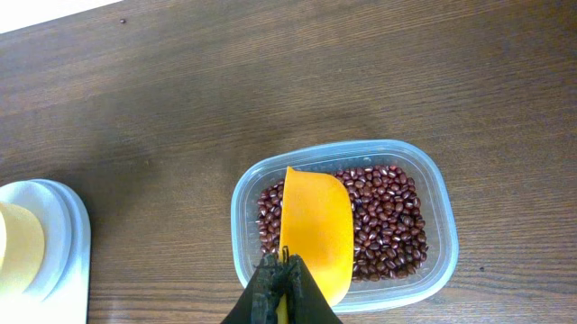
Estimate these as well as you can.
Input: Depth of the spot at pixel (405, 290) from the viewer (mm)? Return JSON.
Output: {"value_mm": 202}
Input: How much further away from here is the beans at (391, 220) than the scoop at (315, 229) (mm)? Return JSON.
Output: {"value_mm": 121}
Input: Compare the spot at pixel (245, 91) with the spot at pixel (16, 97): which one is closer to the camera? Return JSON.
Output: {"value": "spot at pixel (245, 91)"}
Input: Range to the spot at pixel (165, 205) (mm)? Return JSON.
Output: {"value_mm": 329}
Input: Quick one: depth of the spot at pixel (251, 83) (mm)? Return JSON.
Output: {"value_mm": 345}
